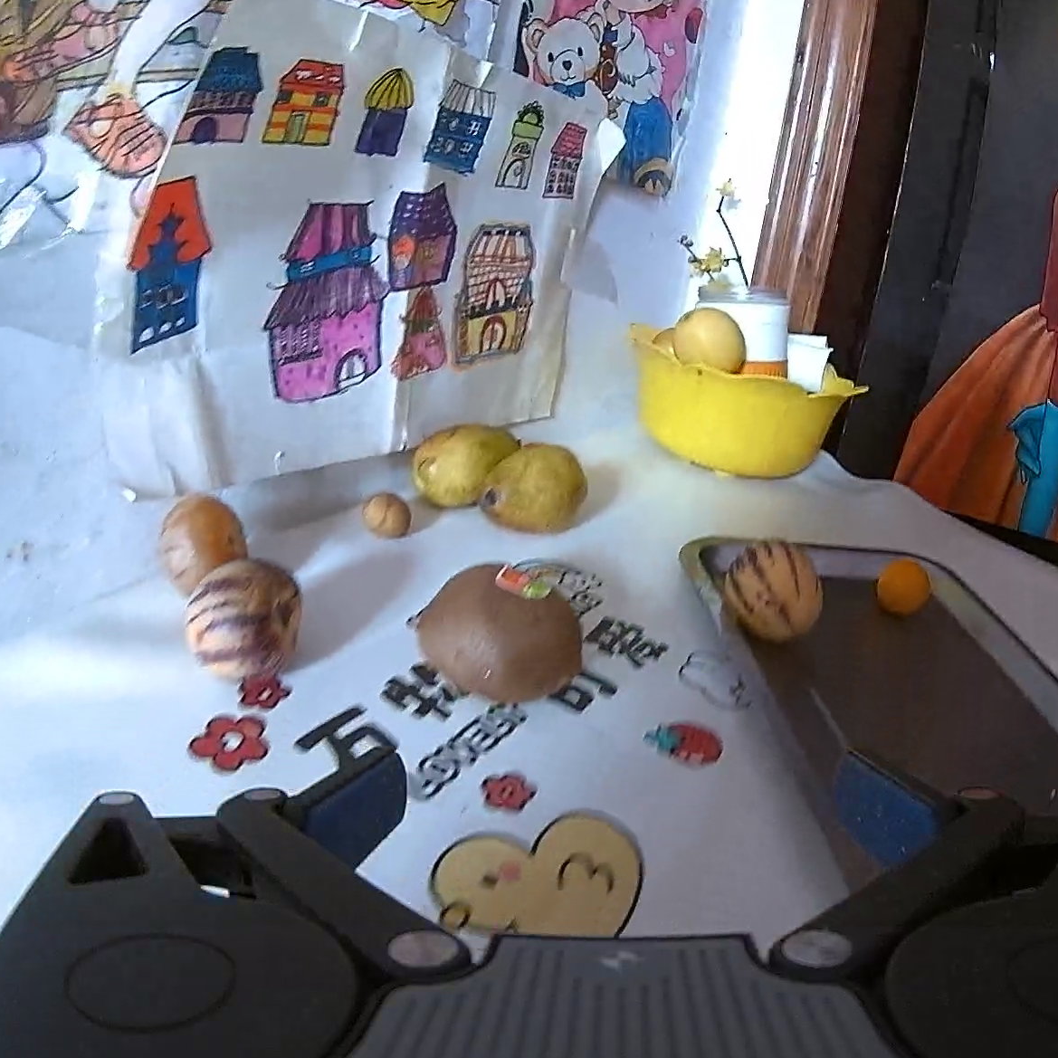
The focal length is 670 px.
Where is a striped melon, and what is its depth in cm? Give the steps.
Position in the image: (771, 592)
Opposite edges: (734, 560), (815, 623)
Size in pixels = √((815 - 734)² + (623 - 560)²) = 103 px
Actual size ≈ 5.2 cm
Depth = focal length · actual size / size in pixels = 670 · 5.2 / 103 = 33.8 cm
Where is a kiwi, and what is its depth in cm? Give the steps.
Position in the image: (500, 640)
Opposite edges: (443, 585), (562, 688)
Size in pixels = √((562 - 443)² + (688 - 585)²) = 157 px
Actual size ≈ 6.1 cm
Depth = focal length · actual size / size in pixels = 670 · 6.1 / 157 = 26.0 cm
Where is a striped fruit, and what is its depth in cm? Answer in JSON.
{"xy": [242, 615], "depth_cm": 21.9}
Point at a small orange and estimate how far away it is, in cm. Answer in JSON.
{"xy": [902, 585], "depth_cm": 38.5}
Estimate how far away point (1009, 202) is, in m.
0.686
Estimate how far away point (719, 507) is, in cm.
50.4
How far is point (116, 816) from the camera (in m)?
0.075
